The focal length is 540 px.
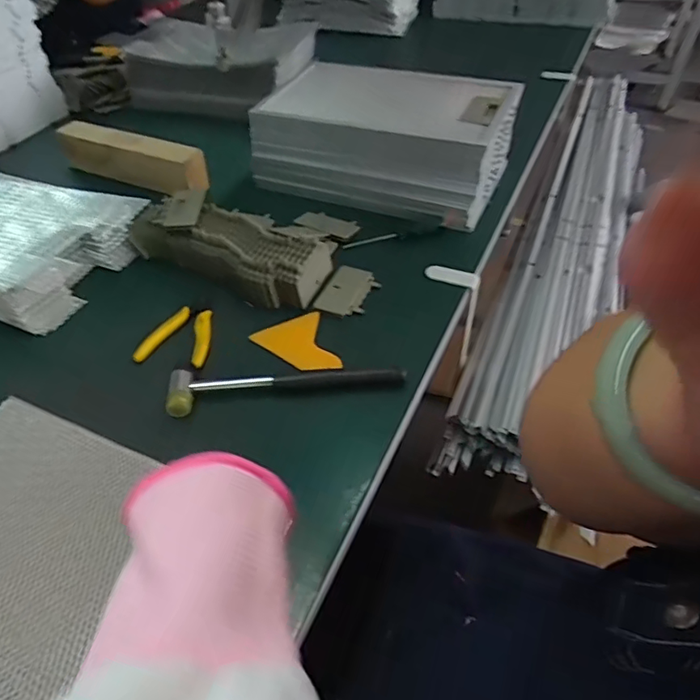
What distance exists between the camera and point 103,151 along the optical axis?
0.82 meters

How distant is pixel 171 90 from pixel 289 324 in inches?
27.36

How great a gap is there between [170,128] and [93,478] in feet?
2.74

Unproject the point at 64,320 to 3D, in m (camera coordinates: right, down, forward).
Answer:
(-0.344, -0.035, 0.616)

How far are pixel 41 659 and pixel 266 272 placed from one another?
1.352 feet

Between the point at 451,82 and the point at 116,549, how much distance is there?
0.73 metres

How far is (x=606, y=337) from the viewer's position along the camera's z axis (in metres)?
0.30

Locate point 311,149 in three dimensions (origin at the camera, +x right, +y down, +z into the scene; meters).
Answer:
(-0.055, -0.281, 0.746)

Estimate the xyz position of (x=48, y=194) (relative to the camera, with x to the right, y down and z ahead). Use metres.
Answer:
(-0.415, -0.214, 0.698)

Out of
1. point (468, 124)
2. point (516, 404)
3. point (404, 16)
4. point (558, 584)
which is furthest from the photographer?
point (404, 16)

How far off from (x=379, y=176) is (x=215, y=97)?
1.576ft

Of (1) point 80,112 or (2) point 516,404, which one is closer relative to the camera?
(2) point 516,404

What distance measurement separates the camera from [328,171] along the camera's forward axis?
75.6 centimetres

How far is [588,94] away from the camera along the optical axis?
121.1cm

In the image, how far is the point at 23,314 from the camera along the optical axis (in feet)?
1.91

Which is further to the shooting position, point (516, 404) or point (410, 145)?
point (516, 404)

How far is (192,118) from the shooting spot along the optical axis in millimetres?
1041

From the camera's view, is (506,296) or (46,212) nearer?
(46,212)

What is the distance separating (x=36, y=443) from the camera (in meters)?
0.49

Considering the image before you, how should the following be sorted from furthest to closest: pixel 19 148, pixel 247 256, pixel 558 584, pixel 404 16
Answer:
1. pixel 404 16
2. pixel 19 148
3. pixel 247 256
4. pixel 558 584

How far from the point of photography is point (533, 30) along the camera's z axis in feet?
4.44

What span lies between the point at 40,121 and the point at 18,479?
0.80m

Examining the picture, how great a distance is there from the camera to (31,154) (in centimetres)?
96.0
